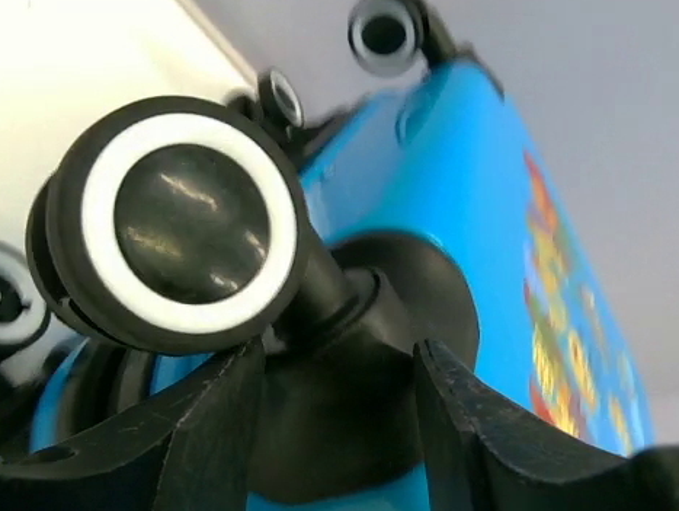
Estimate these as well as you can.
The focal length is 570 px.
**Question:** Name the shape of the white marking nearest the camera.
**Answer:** A round ring

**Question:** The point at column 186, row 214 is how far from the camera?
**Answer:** Approximately 11.6 cm.

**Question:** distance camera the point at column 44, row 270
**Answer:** Approximately 11.3 cm.

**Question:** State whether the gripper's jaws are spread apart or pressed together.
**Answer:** Spread apart

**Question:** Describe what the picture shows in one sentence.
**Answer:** A black gripper reaches around a black caster with a white ring on a bright blue object, which has more casters and a colourful printed design on its side.

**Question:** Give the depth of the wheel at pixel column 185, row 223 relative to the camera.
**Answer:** Approximately 11.6 cm.

